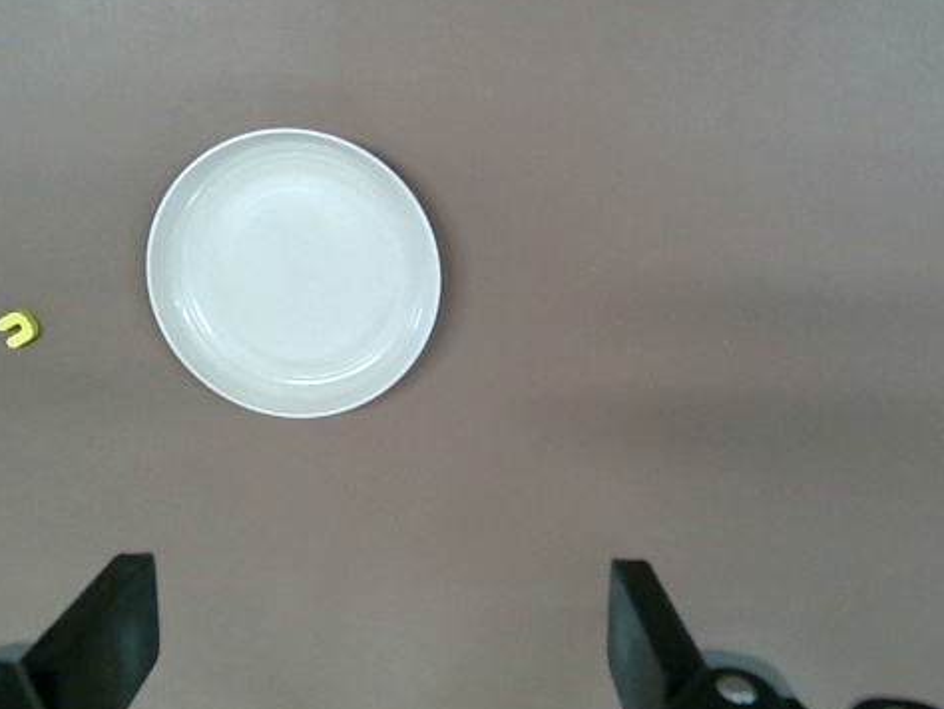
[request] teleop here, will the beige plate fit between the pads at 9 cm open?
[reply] no
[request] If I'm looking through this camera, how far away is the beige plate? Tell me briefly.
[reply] I'd estimate 53.8 cm.
